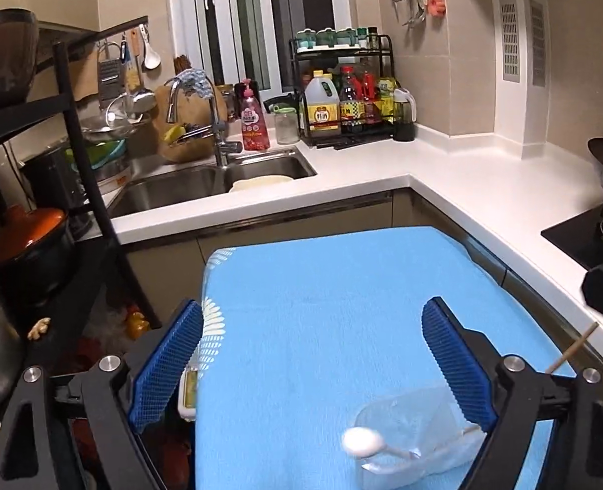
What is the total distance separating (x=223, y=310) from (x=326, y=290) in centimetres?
18.1

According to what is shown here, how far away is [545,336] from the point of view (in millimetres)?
354

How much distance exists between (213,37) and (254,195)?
2.741 feet

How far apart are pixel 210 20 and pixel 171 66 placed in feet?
0.919

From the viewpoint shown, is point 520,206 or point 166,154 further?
point 166,154

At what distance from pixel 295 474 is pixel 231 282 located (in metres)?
0.372

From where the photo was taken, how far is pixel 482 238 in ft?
1.769

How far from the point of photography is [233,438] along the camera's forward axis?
12.56 inches

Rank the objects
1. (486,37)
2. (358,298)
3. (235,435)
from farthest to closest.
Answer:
(486,37) > (358,298) > (235,435)

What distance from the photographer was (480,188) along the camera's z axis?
26.39 inches

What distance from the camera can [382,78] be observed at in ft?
3.548

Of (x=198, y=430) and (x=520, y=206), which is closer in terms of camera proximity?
(x=198, y=430)

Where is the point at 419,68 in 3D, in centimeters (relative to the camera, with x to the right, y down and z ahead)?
(41.8, -61.7, 90.0)

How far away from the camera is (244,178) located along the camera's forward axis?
1.090 metres

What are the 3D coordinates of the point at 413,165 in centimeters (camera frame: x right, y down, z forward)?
(32.9, -22.9, 83.8)

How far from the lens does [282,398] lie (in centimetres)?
36.6

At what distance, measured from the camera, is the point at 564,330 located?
0.358 m

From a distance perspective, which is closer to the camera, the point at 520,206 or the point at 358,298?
the point at 358,298

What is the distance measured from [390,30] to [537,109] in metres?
0.654

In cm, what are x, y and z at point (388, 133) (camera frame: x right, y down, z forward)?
(33.8, -43.3, 111.1)

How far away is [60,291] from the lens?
1.625ft

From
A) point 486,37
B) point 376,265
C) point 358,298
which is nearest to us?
point 358,298

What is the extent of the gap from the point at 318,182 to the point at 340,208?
0.302 feet
